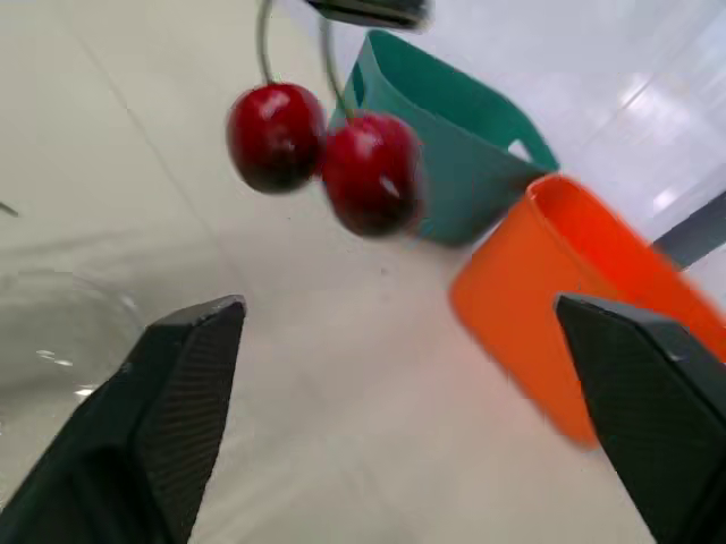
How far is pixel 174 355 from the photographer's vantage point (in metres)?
0.067

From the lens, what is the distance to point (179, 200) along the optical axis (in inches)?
14.83

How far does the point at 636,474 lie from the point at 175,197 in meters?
0.379

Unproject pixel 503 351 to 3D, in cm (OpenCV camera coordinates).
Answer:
(14.1, 8.0, 45.2)

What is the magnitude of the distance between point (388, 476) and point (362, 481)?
23 millimetres

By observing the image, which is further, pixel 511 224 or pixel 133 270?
pixel 511 224

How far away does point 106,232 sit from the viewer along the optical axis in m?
0.319

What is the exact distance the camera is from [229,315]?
9.0 centimetres

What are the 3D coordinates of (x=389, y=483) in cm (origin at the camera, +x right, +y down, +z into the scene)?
(1.8, 15.3, 32.1)

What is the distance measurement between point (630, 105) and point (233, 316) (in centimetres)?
69.5

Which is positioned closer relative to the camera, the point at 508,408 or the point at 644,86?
the point at 508,408

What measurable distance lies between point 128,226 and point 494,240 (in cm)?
32.4

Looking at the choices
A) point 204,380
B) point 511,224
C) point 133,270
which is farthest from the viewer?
point 511,224

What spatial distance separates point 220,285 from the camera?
13.70 inches

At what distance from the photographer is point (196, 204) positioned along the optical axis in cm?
38.5

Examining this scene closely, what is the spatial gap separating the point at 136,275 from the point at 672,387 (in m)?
0.323

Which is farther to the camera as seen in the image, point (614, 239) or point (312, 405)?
point (614, 239)

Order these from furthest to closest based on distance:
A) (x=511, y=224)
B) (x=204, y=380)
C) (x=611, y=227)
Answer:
1. (x=611, y=227)
2. (x=511, y=224)
3. (x=204, y=380)

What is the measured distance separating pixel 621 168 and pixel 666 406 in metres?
0.672

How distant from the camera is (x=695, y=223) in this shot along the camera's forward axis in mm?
589

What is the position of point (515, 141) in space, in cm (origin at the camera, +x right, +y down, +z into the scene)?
(19.5, -17.1, 57.0)

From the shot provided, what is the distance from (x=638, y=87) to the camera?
23.60 inches

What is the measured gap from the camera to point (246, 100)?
11.2cm
